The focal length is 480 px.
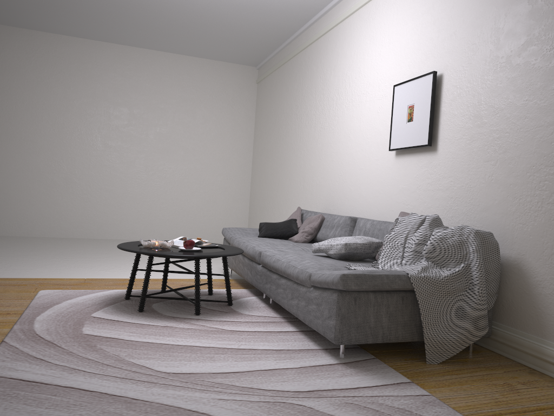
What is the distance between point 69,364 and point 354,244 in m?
1.92

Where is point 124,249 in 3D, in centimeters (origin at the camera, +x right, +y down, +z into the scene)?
(-120, 29, 335)

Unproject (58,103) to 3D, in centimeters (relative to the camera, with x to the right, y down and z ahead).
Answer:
(-378, -167, 761)

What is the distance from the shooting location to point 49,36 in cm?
753

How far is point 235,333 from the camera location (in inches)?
117

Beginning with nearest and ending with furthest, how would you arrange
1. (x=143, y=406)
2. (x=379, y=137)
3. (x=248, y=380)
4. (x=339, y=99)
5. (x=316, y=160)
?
(x=143, y=406), (x=248, y=380), (x=379, y=137), (x=339, y=99), (x=316, y=160)

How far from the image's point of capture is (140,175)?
8089mm

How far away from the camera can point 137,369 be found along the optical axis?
2.29 meters

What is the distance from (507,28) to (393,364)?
221 cm

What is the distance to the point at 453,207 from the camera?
3.47 metres

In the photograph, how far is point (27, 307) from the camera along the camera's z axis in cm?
326

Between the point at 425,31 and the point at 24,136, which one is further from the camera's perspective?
the point at 24,136

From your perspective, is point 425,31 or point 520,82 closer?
point 520,82

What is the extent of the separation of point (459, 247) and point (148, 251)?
6.67ft

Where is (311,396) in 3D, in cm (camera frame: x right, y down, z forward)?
(7, 83, 211)

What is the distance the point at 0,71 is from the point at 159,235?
346 cm

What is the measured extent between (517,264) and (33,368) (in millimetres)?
2663

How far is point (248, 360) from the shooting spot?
2510mm

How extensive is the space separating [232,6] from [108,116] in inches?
124

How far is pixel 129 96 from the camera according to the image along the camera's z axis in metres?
7.98

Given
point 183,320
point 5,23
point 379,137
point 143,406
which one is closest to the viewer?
point 143,406

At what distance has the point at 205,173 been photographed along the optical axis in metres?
8.48

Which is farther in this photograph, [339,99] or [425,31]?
[339,99]
